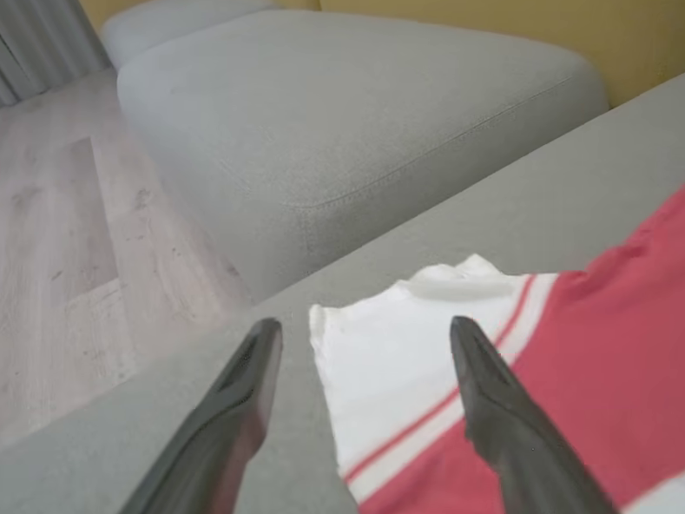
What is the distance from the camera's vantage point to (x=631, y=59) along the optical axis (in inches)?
24.43

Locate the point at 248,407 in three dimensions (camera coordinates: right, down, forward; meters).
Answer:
(-0.018, 0.028, 0.078)

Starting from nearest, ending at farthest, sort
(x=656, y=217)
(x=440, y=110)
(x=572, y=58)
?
(x=656, y=217)
(x=440, y=110)
(x=572, y=58)

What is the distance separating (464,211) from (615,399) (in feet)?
0.639

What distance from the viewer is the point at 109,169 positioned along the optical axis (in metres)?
1.565

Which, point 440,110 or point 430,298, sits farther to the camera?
point 440,110

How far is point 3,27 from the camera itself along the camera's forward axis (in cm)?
262.3

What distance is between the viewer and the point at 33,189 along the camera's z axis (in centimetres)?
157.8

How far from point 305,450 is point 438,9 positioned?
0.989m

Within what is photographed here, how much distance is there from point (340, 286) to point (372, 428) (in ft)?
0.405

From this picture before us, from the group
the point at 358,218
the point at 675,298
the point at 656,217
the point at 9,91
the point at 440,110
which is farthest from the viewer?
the point at 9,91

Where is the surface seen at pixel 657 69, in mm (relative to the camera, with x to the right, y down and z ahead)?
(456, -273, 603)

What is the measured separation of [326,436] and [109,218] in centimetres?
128.6

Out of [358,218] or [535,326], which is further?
[358,218]

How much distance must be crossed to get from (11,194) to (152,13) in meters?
0.909

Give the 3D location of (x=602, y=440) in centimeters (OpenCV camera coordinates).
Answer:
(10.7, 7.6, 16.2)

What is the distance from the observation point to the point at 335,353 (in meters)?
0.240

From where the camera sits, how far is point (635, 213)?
0.897ft

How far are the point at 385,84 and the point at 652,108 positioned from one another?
0.327 m

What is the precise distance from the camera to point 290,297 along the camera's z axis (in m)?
0.308

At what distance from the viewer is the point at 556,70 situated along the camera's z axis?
596mm

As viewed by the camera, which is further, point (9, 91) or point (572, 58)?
point (9, 91)

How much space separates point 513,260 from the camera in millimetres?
268
